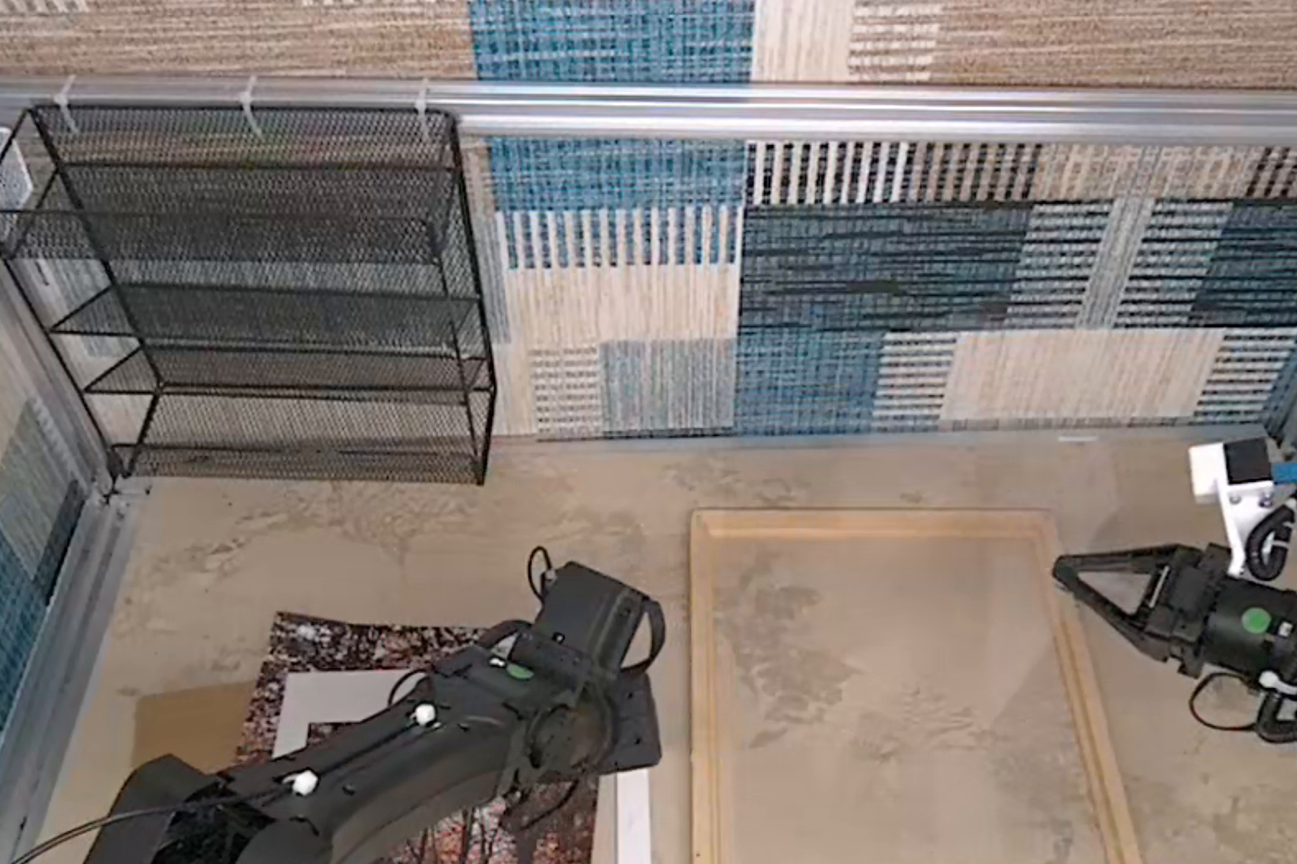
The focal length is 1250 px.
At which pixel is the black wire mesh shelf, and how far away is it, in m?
(241, 293), 1.127 m
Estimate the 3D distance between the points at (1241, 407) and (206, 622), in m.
1.02
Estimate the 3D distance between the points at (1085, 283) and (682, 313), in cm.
37.4
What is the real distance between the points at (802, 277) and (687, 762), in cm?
45.7
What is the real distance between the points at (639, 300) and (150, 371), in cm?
45.8
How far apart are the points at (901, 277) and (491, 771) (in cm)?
68.7
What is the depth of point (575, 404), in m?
1.24
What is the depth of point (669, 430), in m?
1.26
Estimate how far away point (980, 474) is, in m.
1.22
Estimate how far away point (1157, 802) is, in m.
0.98
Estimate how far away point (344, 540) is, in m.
1.16
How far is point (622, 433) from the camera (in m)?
1.27
